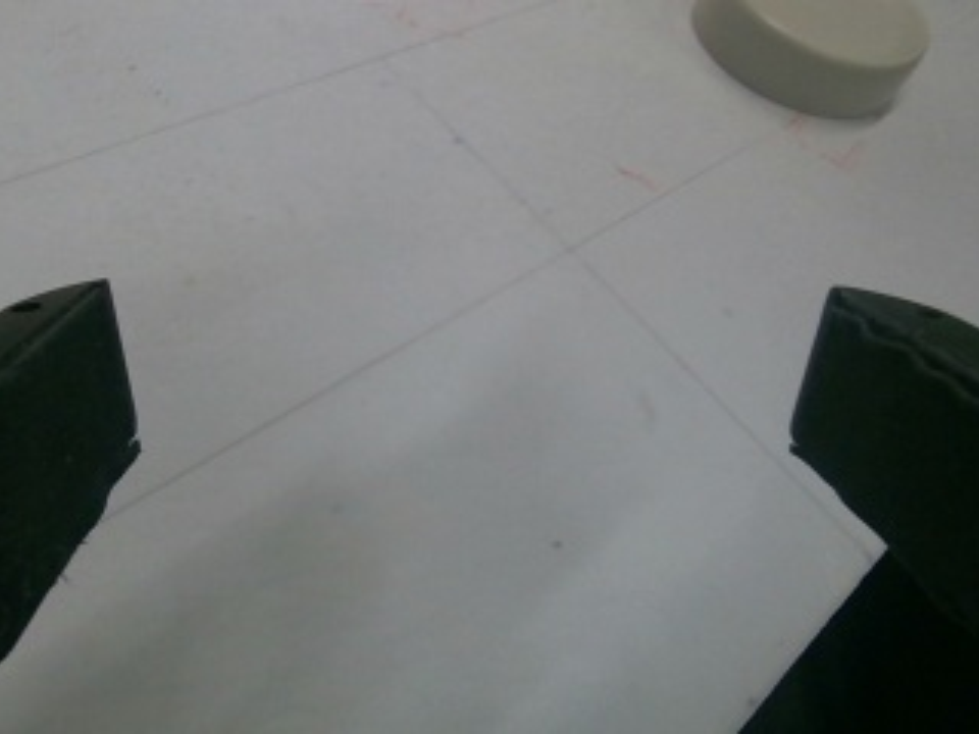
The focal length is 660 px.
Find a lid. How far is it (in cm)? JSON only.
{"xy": [815, 50], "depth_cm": 22.5}
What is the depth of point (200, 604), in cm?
12.3
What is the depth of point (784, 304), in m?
0.191
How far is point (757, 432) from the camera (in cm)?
16.7
